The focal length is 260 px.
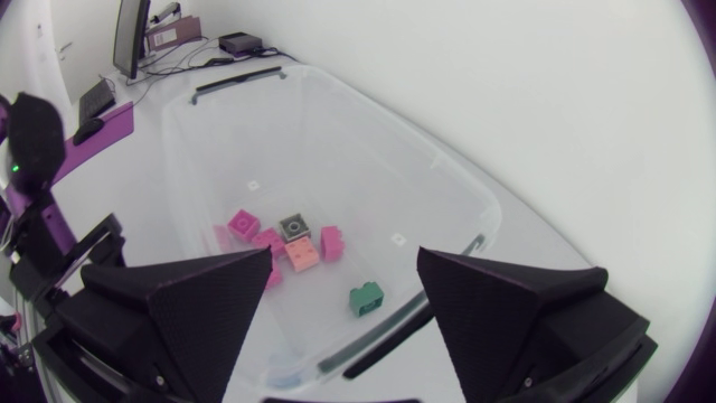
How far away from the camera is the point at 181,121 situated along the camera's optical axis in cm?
22.6

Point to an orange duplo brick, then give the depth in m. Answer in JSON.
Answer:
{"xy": [302, 256], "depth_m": 0.282}

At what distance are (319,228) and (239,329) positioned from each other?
0.267 meters

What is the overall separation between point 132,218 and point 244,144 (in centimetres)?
24.0

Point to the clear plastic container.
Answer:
[431,157]

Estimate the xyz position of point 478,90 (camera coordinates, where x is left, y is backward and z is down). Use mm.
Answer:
(-249, -415, -188)

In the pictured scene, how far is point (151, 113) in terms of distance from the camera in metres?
0.514

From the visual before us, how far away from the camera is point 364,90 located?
25.40 inches

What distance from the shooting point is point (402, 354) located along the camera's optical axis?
0.763 ft

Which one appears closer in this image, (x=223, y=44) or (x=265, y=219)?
(x=265, y=219)

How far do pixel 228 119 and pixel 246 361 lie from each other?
10.75 inches

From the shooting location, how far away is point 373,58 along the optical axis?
1.869 ft

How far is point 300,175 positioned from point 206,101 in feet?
0.635

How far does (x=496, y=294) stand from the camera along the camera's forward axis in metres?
0.053

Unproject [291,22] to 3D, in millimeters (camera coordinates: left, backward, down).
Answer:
(194, -726, -569)

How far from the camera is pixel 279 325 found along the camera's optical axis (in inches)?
9.59

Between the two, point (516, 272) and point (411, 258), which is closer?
point (516, 272)

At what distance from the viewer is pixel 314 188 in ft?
1.272

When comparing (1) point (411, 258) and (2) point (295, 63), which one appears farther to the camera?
(2) point (295, 63)
